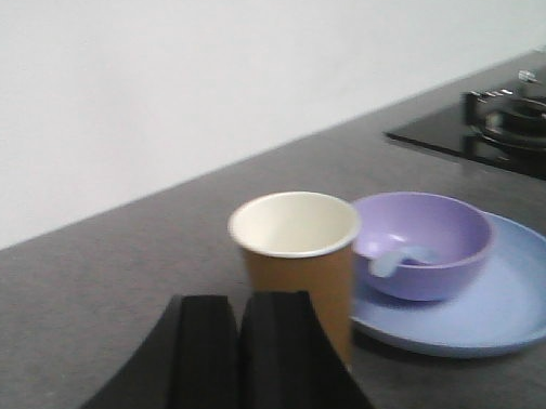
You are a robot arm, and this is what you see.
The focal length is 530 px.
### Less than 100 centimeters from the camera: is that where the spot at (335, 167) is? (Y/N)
Y

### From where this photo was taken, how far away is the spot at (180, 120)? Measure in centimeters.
73.8

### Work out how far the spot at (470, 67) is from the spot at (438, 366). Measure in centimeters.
87.1

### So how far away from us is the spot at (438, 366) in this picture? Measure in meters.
0.419

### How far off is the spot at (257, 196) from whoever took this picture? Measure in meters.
0.702

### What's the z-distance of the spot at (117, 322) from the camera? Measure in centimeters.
49.0

